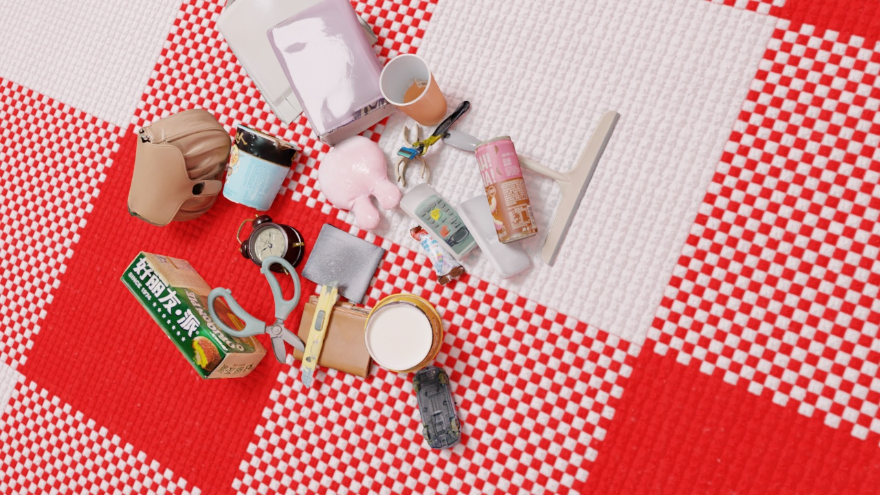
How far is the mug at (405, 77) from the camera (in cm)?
96.1
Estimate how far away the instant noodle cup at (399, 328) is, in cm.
90.5
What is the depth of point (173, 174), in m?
0.981
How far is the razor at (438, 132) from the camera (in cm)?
98.0
